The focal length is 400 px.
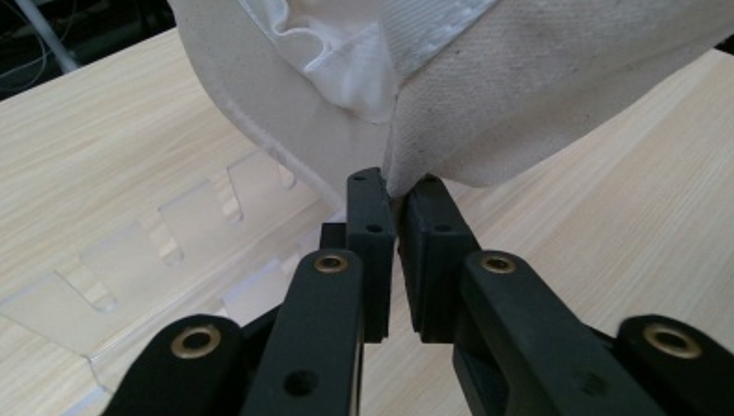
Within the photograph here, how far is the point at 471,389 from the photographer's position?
7.6 cm

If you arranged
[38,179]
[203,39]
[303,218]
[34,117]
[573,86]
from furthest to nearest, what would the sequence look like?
1. [34,117]
2. [38,179]
3. [303,218]
4. [203,39]
5. [573,86]

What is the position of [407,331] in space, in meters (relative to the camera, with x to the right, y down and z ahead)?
(0.022, 0.068, 0.222)

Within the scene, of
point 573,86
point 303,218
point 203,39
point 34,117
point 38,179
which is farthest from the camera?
point 34,117

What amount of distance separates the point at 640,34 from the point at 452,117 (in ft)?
0.124

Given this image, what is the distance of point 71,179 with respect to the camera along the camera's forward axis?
29.6 centimetres

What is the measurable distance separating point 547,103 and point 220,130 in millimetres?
283

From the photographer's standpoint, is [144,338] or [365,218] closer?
[365,218]

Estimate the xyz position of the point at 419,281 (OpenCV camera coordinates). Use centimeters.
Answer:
(1.1, 1.6, 8.7)

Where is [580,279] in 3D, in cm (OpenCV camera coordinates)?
(12.5, 4.2, 23.6)

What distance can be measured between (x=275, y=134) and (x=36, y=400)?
18.7 centimetres

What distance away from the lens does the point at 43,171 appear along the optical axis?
301 millimetres

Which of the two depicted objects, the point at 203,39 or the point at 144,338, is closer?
the point at 203,39

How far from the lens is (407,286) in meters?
0.097

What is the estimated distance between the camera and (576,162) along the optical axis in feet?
0.949

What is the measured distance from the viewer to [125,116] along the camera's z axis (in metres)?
0.336

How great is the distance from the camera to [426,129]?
0.313 ft

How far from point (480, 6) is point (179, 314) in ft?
0.729

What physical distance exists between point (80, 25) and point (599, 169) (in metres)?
1.780

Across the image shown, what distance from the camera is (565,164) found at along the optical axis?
288 millimetres

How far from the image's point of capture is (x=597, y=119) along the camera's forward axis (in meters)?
0.098

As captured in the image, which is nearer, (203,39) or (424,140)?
(424,140)

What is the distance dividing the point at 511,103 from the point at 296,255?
186 millimetres
